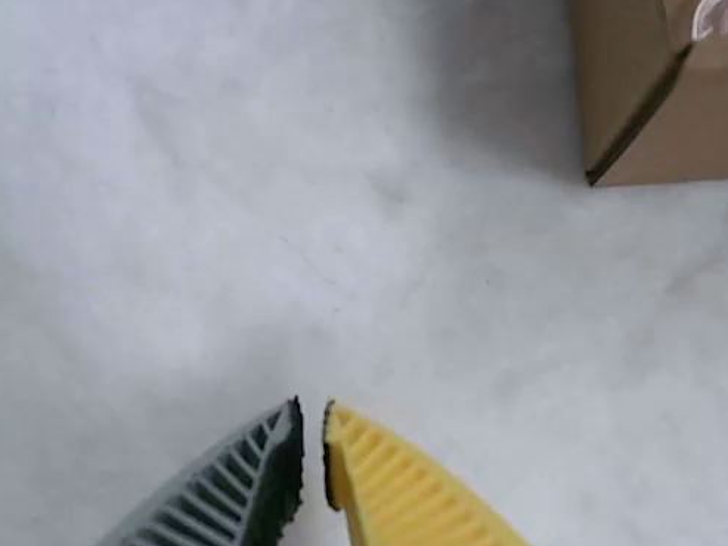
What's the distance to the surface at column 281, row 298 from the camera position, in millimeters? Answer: 181mm
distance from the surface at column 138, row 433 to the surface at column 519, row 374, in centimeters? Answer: 10.2cm
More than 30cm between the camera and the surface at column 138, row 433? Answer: no
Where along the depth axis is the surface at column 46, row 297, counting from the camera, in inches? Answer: 7.3in
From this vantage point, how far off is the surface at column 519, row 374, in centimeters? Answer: 17.2cm
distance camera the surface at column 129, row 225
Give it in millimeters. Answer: 189mm
